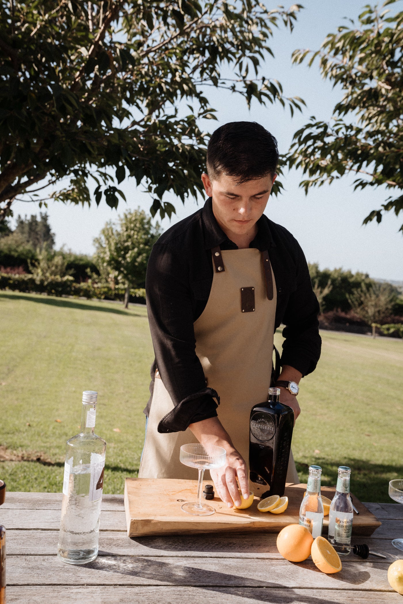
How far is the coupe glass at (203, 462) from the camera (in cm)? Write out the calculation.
Edges: (198, 442), (198, 515)
True size ≈ 22.5 cm
Apparent size = 515 − 442 = 73 px
Focal length ≈ 480 px
Distance = focal length × true size ÷ apparent size = 480 × 22.5 ÷ 73 = 147.9 cm
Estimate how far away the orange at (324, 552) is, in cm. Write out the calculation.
Edges: (317, 537), (337, 572)
True size ≈ 11.0 cm
Apparent size = √((337 − 317)² + (572 − 537)²) = 40 px
Distance = focal length × true size ÷ apparent size = 480 × 11.0 ÷ 40 = 132.0 cm
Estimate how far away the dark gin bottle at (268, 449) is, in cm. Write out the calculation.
Edges: (275, 387), (263, 498)
True size ≈ 36.9 cm
Apparent size = √((275 − 263)² + (498 − 387)²) = 112 px
Distance = focal length × true size ÷ apparent size = 480 × 36.9 ÷ 112 = 158.1 cm
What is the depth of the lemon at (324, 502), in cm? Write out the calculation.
Edges: (304, 491), (328, 515)
True size ≈ 11.3 cm
Apparent size = √((328 − 304)² + (515 − 491)²) = 34 px
Distance = focal length × true size ÷ apparent size = 480 × 11.3 ÷ 34 = 159.5 cm
